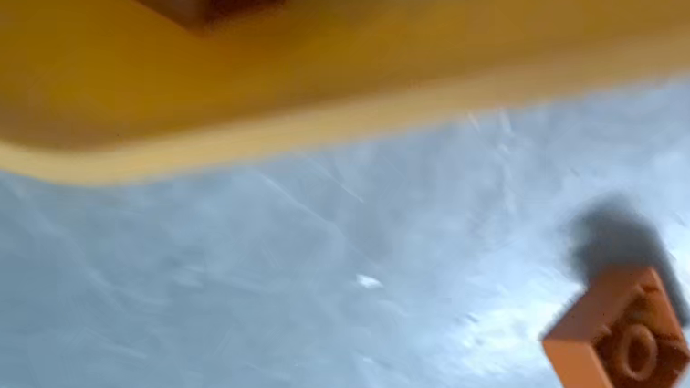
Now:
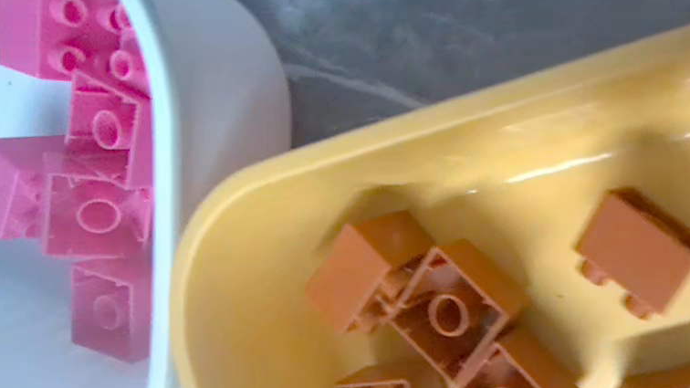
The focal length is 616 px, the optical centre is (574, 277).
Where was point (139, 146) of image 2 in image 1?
out of view
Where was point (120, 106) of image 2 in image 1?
out of view
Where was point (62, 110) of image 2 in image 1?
out of view
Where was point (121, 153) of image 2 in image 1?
out of view
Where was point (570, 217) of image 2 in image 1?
out of view
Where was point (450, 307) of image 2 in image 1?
out of view
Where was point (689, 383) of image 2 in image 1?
out of view
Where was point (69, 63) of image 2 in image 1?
out of view
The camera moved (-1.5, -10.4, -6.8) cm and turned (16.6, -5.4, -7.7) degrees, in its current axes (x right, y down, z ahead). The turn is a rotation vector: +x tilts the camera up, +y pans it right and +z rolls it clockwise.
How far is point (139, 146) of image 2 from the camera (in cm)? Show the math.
Same point in image 1: out of view, so can't triangulate
Depth by eye ≈ 21.9 cm
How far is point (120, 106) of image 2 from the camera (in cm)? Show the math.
Same point in image 1: out of view, so can't triangulate
Depth by eye ≈ 22.5 cm
